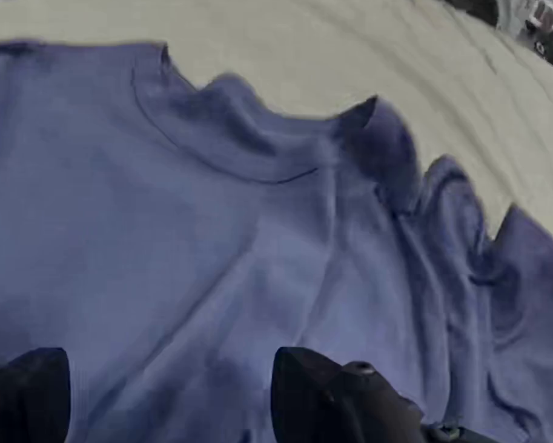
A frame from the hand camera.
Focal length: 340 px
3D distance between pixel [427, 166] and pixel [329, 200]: 10.8 cm
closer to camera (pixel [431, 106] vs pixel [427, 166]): pixel [427, 166]
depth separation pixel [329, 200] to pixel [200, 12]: 8.9 cm
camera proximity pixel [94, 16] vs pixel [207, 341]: pixel [207, 341]
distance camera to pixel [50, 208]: 14.0 cm
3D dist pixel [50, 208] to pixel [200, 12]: 24.8 cm
